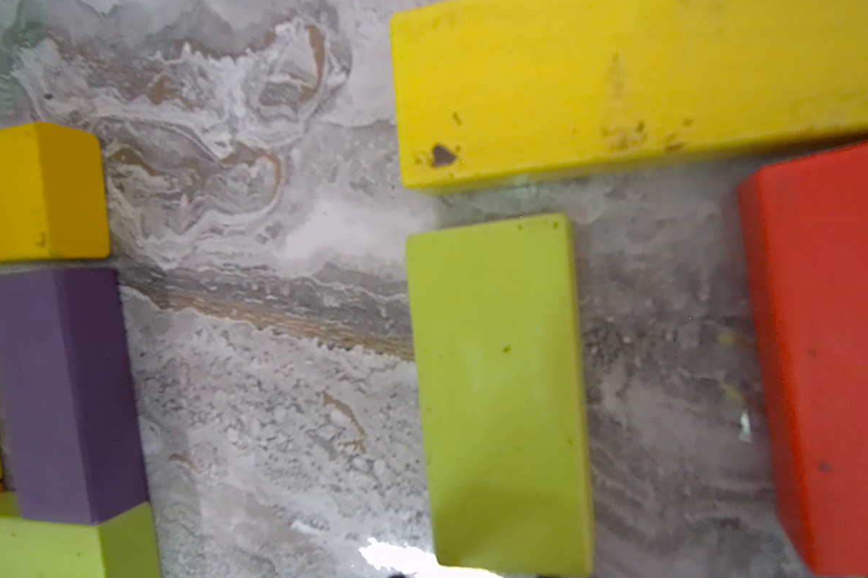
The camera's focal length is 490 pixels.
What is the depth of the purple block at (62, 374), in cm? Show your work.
True size ≈ 6.0 cm
Edge pixels: (48, 269), (83, 524)
Size in pixels = √((83 - 48)² + (524 - 269)²) = 257 px
Distance from the camera = focal length · true size / size in pixels = 490 · 6.0 / 257 = 11.4 cm
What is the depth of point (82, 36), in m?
0.124
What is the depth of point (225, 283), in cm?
12.0
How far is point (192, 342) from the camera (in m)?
0.125
